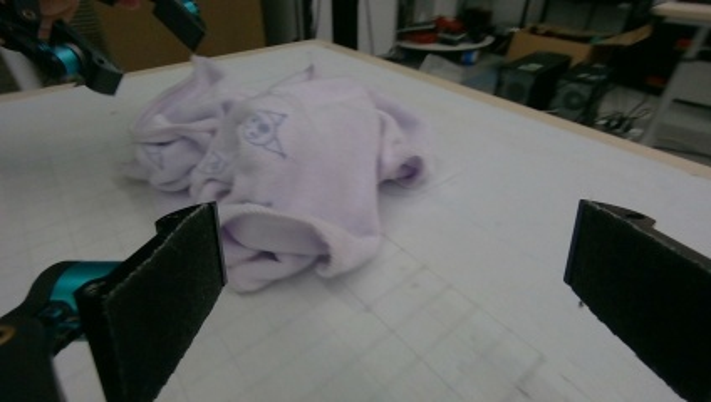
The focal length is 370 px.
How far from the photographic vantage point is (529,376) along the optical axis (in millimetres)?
172

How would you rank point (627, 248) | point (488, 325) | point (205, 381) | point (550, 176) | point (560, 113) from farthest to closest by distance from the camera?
1. point (560, 113)
2. point (550, 176)
3. point (488, 325)
4. point (205, 381)
5. point (627, 248)

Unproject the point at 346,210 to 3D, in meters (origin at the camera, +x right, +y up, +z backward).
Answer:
(-0.005, -0.006, -0.231)

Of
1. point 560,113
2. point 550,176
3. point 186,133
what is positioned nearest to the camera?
point 186,133

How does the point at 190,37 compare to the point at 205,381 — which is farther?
the point at 190,37

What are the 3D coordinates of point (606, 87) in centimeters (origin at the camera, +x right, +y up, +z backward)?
(111.6, 50.1, -160.7)

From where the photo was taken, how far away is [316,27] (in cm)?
148.4

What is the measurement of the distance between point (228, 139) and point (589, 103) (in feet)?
5.76

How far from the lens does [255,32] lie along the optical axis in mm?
1807

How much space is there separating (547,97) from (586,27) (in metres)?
1.44

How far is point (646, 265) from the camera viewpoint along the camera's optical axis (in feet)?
0.23

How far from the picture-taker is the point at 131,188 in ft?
0.97

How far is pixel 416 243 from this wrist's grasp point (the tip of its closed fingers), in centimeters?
13.8

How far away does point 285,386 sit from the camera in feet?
0.54

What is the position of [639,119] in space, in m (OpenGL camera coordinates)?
(1.512, 0.430, -1.919)

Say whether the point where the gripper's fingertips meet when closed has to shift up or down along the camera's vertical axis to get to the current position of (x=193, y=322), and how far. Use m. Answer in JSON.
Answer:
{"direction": "down", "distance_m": 0.019}

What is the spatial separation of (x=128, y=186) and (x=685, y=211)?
437 millimetres

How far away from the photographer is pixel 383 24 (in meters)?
2.61

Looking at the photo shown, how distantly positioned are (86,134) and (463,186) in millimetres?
384

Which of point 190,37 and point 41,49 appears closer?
point 41,49

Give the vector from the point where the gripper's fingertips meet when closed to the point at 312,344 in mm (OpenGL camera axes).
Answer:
(-30, -66, -71)

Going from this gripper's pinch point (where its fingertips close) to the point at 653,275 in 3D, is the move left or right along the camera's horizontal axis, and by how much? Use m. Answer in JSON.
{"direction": "right", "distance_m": 0.047}

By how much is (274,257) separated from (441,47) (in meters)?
2.81

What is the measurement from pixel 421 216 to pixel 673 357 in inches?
8.06

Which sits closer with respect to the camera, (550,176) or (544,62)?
(550,176)

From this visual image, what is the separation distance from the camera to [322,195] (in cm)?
22.6

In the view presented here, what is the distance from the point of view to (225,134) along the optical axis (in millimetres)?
231
